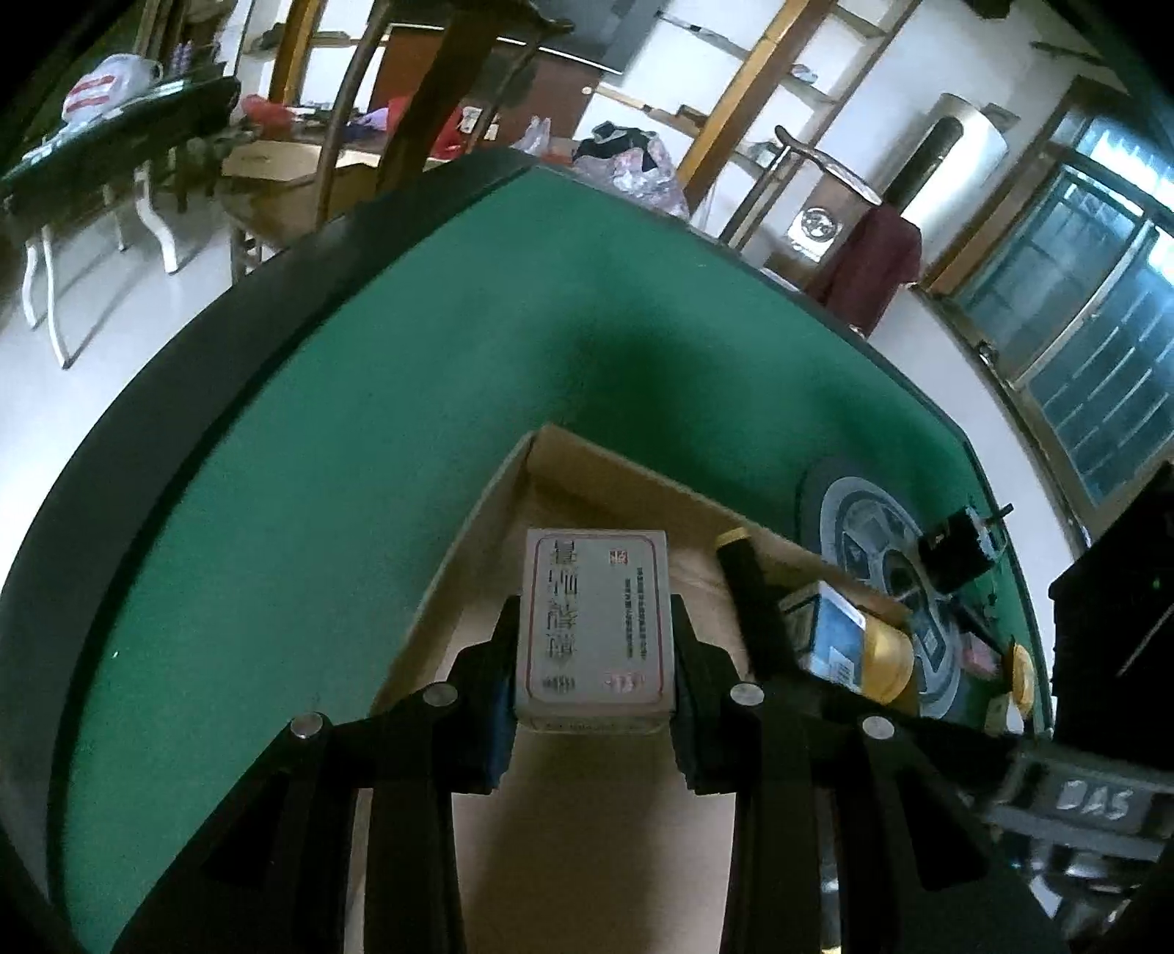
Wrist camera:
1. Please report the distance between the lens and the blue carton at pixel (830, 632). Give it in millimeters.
137 millimeters
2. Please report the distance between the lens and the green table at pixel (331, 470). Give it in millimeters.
135 millimeters
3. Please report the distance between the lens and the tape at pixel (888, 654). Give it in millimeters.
143 millimeters
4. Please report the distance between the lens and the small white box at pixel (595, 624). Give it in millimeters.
91 millimeters
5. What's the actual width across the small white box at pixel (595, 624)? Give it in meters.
0.032 meters
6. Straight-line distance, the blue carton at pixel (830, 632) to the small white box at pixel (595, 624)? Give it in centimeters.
9.7 centimeters
